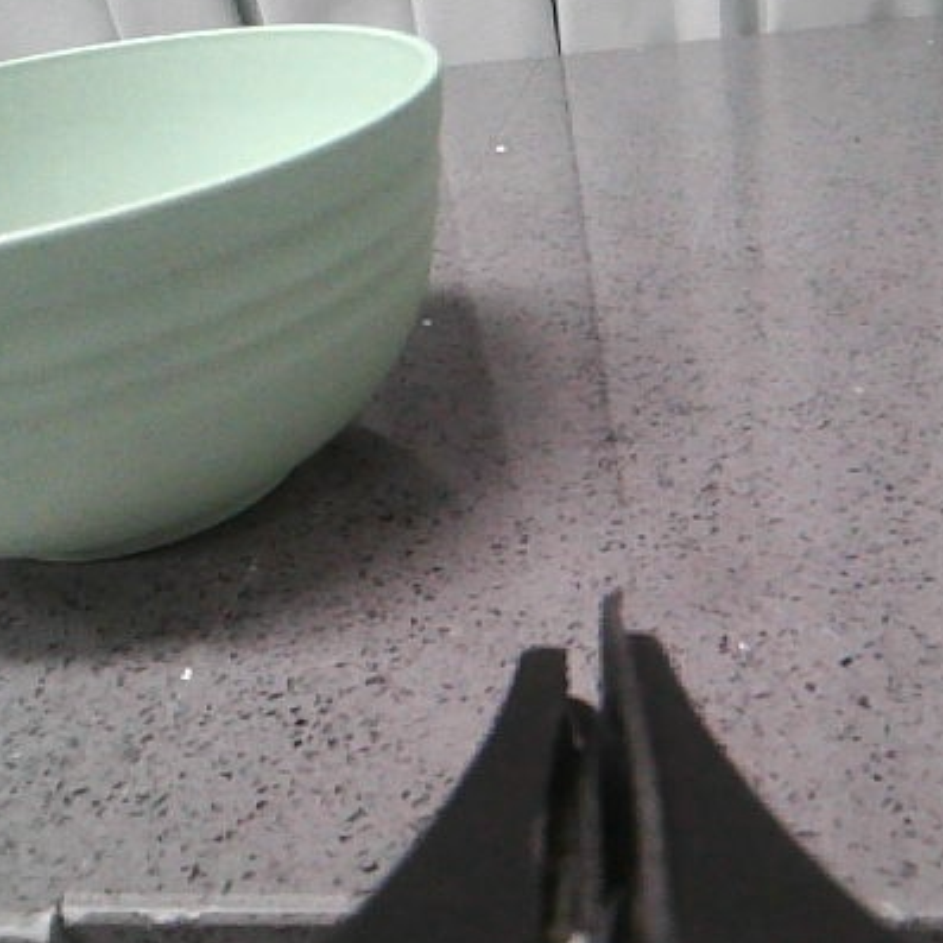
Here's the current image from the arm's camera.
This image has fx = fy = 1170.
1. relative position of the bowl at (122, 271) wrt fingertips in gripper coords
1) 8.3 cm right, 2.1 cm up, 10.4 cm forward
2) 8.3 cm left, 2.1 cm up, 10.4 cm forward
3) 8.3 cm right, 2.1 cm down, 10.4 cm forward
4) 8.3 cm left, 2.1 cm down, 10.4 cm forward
2) 8.3 cm left, 2.1 cm up, 10.4 cm forward
